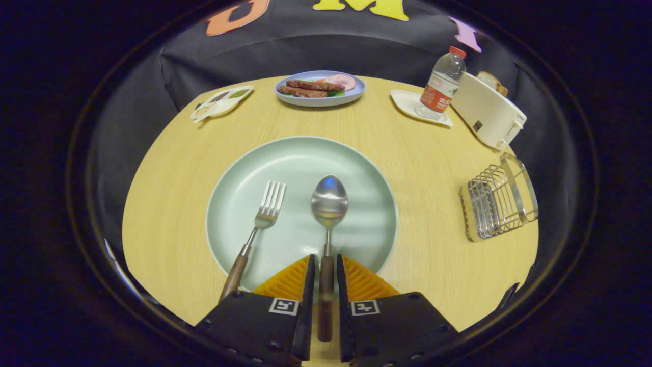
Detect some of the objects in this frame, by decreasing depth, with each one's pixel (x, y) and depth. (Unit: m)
1. pink ham slice: [347, 81]; 0.337 m
2. white divided sauce dish: [406, 101]; 0.321 m
3. white divided sauce dish: [226, 104]; 0.293 m
4. blue oval plate: [352, 95]; 0.270 m
5. metal fork: [267, 215]; 0.172 m
6. light green plate: [367, 234]; 0.163 m

